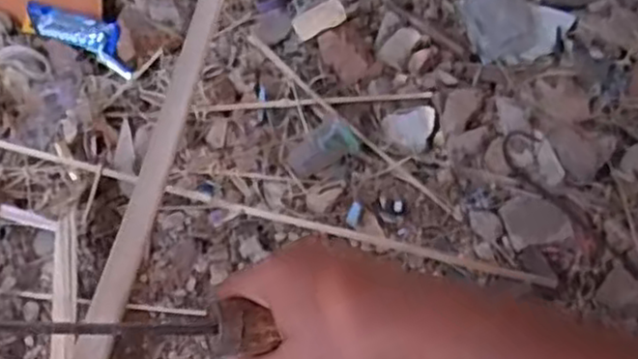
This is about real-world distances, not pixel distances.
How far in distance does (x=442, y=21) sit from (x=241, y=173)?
0.425 m

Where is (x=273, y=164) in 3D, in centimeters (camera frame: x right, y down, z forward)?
(-6.3, -2.1, 100.8)

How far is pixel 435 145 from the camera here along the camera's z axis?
39.84 inches

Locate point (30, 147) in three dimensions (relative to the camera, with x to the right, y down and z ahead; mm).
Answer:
(-394, -44, 1010)

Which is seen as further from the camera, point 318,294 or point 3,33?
point 3,33

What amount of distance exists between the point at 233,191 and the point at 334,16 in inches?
11.67

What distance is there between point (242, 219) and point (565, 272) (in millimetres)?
410

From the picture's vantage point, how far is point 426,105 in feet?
3.361

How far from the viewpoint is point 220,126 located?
1.040m

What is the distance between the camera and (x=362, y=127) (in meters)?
1.018

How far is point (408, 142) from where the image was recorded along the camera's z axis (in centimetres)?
101.5

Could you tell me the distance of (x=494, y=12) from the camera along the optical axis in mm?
1132

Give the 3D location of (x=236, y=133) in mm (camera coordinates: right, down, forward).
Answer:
(-116, -65, 1039)

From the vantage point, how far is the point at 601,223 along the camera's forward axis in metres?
0.904

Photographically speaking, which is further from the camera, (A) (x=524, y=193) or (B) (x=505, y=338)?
(A) (x=524, y=193)

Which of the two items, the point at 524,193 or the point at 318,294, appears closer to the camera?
the point at 318,294

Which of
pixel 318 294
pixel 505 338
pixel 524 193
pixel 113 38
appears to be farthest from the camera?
pixel 113 38

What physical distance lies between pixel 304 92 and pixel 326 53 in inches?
2.94

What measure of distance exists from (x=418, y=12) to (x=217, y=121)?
0.391 m

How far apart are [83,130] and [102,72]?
0.100 metres

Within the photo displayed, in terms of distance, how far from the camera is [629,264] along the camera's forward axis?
2.841 feet

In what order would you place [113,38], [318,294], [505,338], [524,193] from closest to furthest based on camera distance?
[505,338], [318,294], [524,193], [113,38]

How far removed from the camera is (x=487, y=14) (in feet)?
3.702
